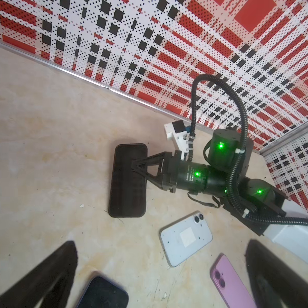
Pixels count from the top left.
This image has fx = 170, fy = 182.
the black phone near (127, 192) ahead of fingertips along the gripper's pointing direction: 9.5 inches
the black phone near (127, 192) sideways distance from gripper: 2.7 inches left
